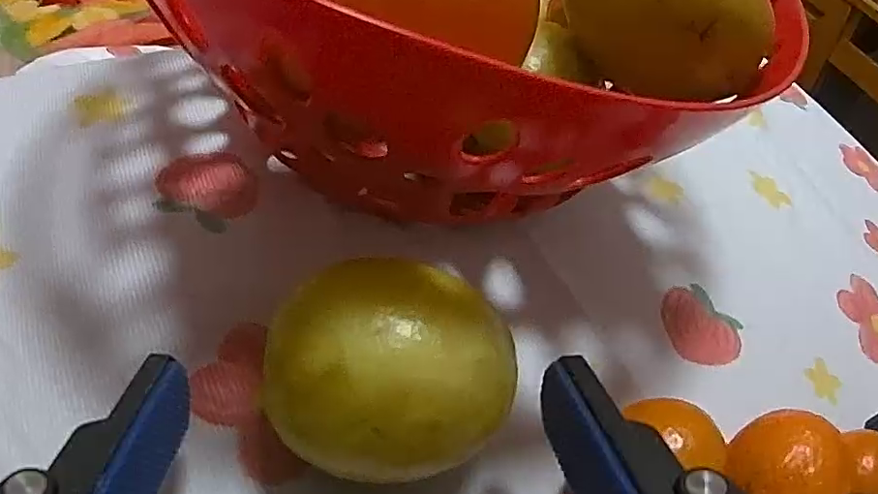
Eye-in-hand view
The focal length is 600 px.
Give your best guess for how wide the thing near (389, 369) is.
roughly 5 centimeters
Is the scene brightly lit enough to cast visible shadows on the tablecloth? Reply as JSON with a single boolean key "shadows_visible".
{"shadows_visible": true}
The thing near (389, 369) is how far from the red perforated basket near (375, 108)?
roughly 5 centimeters
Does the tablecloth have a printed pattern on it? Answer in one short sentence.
Yes, the tablecloth has a printed pattern.
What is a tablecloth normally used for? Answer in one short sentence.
It is used to cover and protect or decorate a table.
